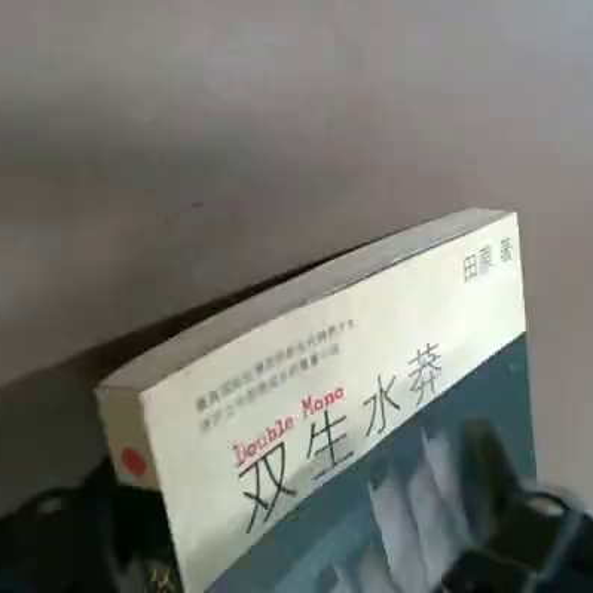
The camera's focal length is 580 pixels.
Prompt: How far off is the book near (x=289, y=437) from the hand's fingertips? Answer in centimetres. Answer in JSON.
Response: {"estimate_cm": 1.4}

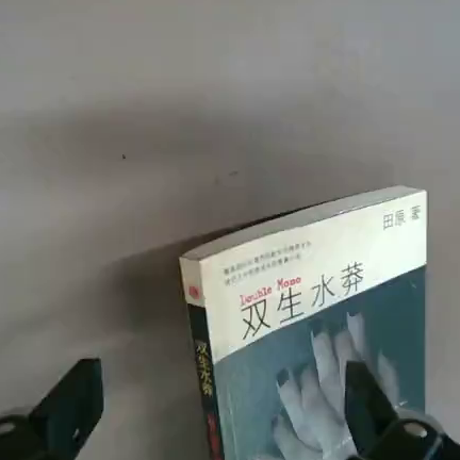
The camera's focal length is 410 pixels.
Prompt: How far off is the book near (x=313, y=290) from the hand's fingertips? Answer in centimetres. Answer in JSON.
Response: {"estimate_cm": 7.8}

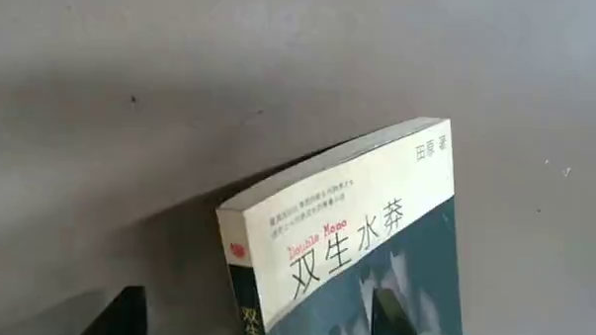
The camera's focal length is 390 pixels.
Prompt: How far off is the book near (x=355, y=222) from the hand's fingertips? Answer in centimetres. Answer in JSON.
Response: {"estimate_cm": 5.6}

